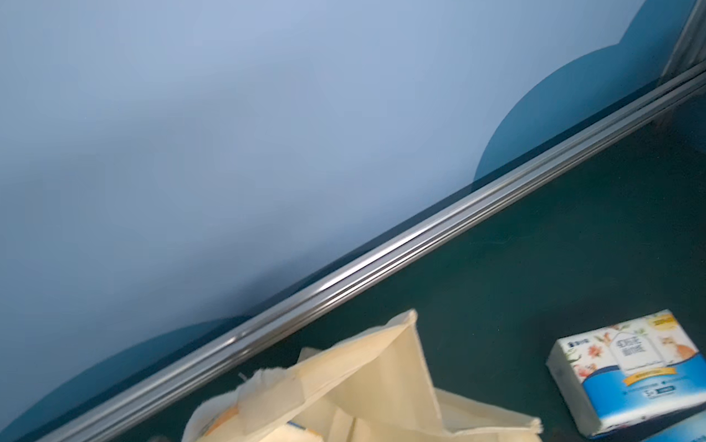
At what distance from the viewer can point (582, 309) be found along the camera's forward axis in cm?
48.9

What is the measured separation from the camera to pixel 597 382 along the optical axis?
0.381m

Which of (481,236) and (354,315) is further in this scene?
(481,236)

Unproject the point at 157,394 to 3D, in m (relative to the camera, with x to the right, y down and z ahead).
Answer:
(-0.231, 0.192, 0.443)

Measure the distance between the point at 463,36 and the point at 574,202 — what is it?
13.52 inches

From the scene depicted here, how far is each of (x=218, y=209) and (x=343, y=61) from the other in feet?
0.608

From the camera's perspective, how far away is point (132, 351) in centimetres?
44.7

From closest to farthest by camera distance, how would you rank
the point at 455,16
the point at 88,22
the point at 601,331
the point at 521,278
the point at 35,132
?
the point at 88,22, the point at 35,132, the point at 455,16, the point at 601,331, the point at 521,278

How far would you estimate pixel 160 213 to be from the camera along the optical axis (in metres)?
0.352

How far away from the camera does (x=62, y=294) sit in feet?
1.164

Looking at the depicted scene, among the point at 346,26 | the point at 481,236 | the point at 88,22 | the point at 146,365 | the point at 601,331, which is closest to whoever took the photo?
the point at 88,22

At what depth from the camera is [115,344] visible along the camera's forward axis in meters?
0.426

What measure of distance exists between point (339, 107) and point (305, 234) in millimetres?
160

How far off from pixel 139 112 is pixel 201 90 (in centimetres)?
4.9

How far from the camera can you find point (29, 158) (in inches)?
10.67

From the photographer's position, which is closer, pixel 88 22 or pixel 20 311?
pixel 88 22

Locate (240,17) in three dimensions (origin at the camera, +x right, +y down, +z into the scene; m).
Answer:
(-0.085, -0.144, 0.282)

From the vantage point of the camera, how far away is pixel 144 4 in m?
0.250

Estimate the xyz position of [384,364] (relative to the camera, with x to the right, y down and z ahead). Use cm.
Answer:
(2.3, 9.9, 27.3)

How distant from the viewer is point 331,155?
408 millimetres

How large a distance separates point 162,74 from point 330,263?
0.313m

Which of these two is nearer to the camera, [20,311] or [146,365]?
[20,311]

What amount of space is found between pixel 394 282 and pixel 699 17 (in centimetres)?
61.8
